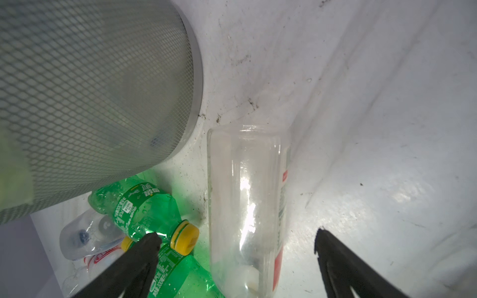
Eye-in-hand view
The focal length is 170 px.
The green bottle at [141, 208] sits 5.8 inches from the gripper's fingertips.
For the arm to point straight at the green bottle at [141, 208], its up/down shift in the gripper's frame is 2.3 inches down.
